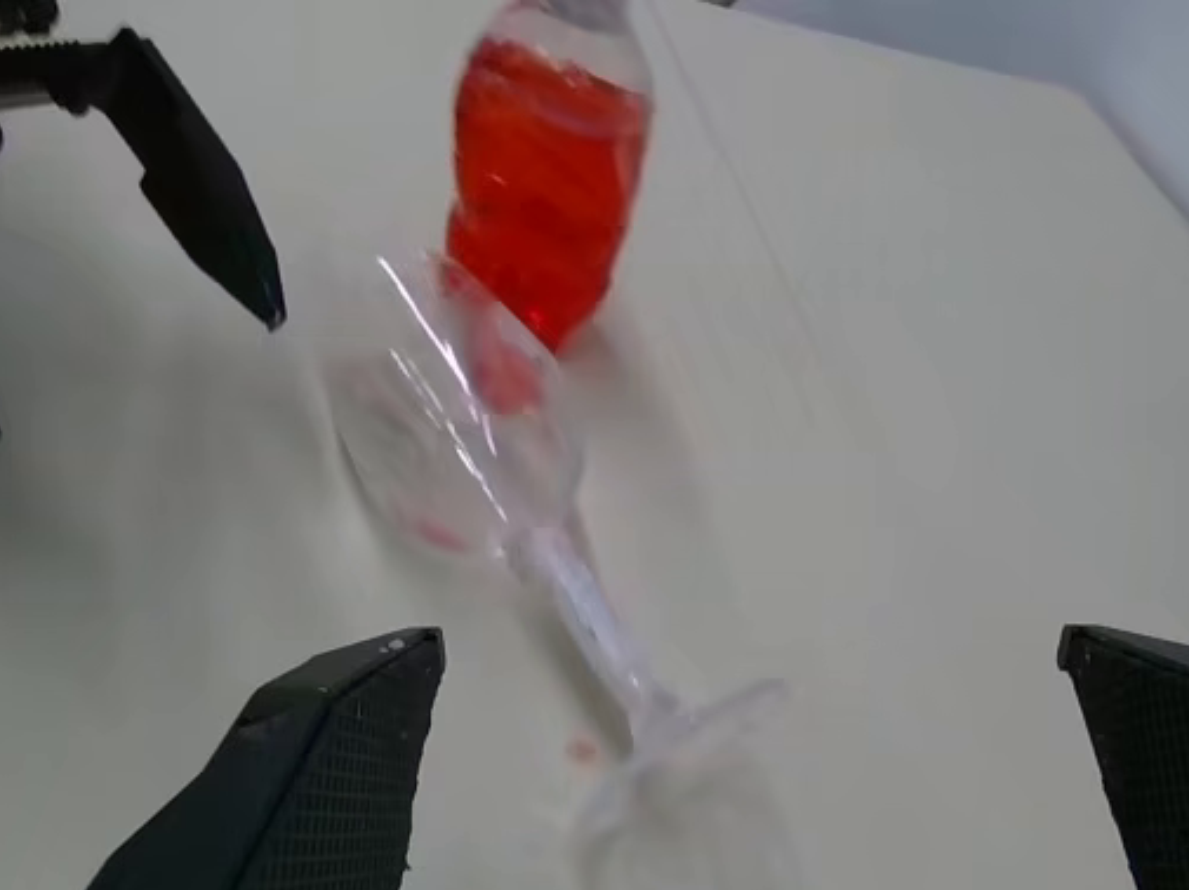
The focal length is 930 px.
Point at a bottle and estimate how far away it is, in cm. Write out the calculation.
Position in the image: (554, 95)
Edge pixels: (456, 167), (640, 178)
Span in pixels = sqrt((640 - 456)^2 + (178 - 167)^2) = 184 px
Physical span ≈ 6.1 cm
Depth = focal length * physical span / span in pixels = 930 * 6.1 / 184 = 30.8 cm
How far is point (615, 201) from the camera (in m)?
0.315
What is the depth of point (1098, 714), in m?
0.096
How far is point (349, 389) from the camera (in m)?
0.321
